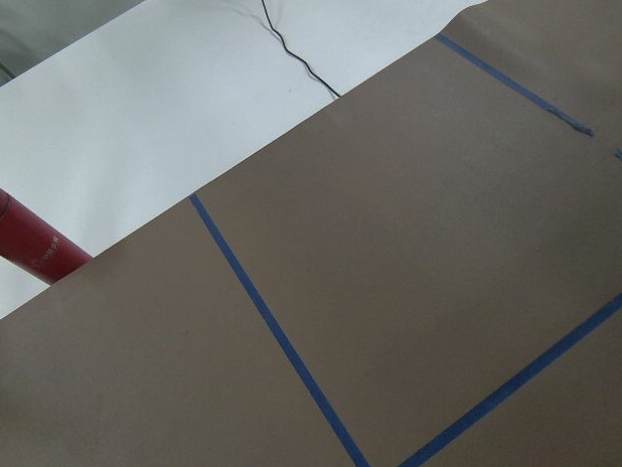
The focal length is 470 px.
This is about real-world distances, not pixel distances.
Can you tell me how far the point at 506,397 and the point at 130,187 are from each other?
65.0 cm

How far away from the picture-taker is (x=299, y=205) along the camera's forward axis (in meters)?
0.555

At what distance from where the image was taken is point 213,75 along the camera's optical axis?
0.888 meters

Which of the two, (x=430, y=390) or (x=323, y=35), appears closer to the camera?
(x=430, y=390)

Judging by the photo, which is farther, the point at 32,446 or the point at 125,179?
the point at 125,179

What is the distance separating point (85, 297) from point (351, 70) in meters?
0.553

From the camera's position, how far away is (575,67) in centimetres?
56.7

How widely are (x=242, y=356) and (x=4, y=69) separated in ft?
4.044

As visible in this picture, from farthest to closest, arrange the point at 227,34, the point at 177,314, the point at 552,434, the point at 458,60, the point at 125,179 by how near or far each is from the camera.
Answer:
the point at 227,34 > the point at 125,179 > the point at 458,60 > the point at 177,314 > the point at 552,434

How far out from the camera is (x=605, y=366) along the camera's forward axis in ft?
1.307

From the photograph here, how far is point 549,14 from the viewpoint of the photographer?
621mm

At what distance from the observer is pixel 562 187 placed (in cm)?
49.1

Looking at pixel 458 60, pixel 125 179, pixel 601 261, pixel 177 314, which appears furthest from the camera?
pixel 125 179

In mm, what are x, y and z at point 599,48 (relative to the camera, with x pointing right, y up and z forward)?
(354, 227, 574)

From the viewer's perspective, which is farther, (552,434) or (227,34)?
(227,34)

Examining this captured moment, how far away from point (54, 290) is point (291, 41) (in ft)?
1.973

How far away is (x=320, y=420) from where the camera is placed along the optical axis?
0.428 m

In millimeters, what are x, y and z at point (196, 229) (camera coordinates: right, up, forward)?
(-139, 4, 570)

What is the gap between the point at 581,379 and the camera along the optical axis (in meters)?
0.397

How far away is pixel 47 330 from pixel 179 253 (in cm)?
17.5

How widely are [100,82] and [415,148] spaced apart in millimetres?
717

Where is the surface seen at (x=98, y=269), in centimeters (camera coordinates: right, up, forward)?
(-26.0, -4.4, 57.2)

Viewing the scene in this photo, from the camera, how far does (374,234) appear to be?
51.3 centimetres
